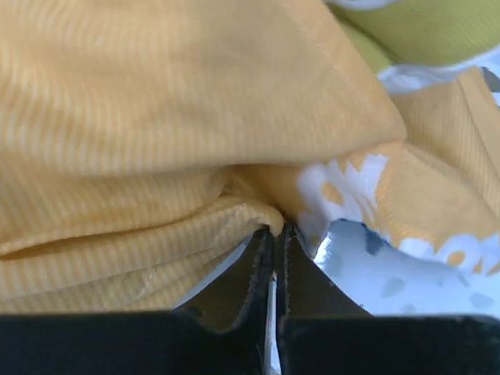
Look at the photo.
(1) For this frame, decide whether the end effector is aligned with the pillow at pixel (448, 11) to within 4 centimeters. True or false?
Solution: False
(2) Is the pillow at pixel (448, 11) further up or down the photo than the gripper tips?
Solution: Up
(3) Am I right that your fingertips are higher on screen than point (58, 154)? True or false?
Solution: False
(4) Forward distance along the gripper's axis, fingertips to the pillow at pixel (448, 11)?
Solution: 3.1 centimeters
